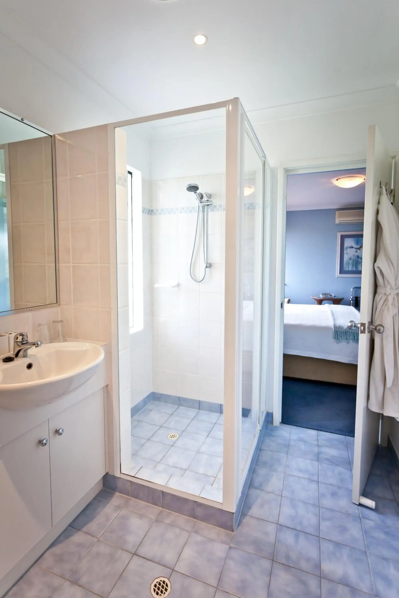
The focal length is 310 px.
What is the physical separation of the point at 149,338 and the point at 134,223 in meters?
1.02

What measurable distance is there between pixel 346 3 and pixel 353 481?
243cm

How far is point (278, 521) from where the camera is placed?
164 cm

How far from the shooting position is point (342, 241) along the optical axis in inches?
205

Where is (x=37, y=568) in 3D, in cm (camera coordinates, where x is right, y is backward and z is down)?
(-72, -136, 120)

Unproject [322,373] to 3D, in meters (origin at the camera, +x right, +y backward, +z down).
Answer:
(1.36, -3.38, 0.81)

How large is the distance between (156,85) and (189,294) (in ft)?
5.10

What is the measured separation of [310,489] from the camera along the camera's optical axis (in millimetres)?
1889

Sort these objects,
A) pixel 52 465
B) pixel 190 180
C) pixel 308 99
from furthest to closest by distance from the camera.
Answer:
pixel 190 180
pixel 308 99
pixel 52 465

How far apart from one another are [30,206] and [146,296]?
4.07 feet

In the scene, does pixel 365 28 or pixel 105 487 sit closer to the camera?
pixel 365 28

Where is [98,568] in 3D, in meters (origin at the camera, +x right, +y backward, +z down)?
(-0.45, -1.37, 1.20)

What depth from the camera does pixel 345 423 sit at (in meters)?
2.67

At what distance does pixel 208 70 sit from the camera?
1.91m

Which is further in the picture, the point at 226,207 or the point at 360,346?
the point at 360,346

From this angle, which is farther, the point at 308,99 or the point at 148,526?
the point at 308,99

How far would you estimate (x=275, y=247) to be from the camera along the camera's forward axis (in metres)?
2.54

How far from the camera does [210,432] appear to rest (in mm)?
2436

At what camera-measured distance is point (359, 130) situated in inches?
87.7

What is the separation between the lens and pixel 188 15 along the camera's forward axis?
1.47 metres

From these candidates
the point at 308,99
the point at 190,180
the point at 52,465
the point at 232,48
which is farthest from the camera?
the point at 190,180

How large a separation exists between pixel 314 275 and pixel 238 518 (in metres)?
4.46

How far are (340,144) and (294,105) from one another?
17.4 inches
